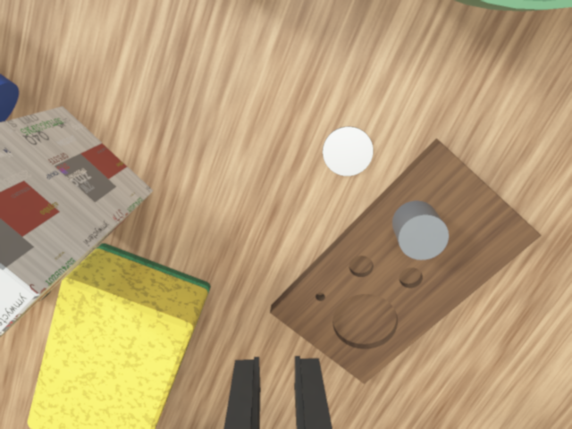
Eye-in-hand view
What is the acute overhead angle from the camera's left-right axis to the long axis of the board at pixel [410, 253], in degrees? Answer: Approx. 50 degrees
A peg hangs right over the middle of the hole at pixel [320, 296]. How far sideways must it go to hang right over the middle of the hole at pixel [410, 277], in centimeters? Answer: Approx. 4.6 cm
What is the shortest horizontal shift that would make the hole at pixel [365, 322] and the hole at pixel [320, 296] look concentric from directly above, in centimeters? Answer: Approx. 2.7 cm
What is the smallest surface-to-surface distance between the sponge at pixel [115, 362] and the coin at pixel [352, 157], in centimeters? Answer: Approx. 8.8 cm
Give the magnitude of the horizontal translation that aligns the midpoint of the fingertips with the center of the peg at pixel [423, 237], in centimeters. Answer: Approx. 5.9 cm
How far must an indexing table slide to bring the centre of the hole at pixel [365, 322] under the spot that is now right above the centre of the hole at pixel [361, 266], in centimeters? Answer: Approx. 3.2 cm
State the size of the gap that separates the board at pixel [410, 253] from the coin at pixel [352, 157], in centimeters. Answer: Approx. 1.5 cm
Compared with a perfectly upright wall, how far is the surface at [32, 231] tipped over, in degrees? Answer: Approx. 0 degrees
